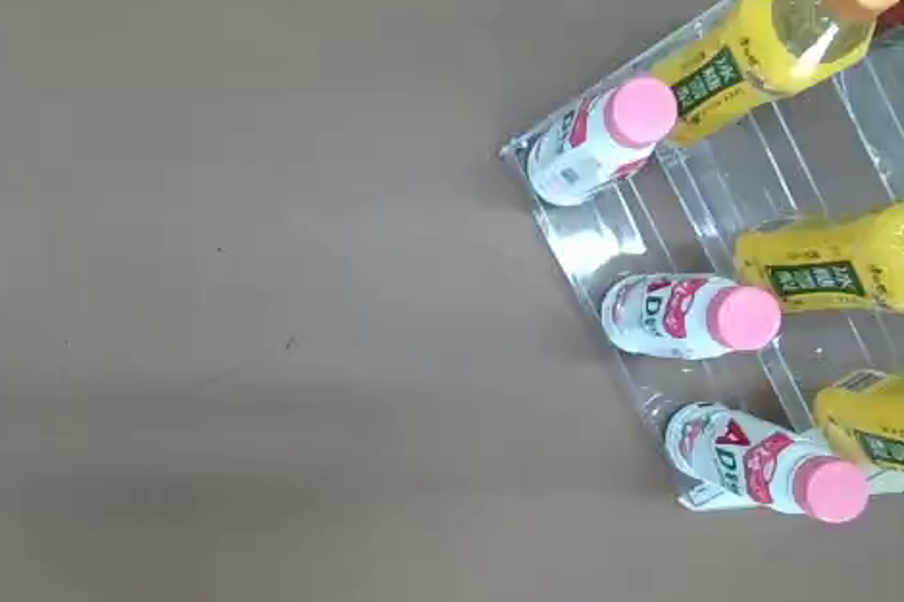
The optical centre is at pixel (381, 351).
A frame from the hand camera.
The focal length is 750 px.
Assuming the axes x right, y forward, z up, what is the location of the bottle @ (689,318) in metres relative to the camera?
(0.199, 0.480, 0.021)

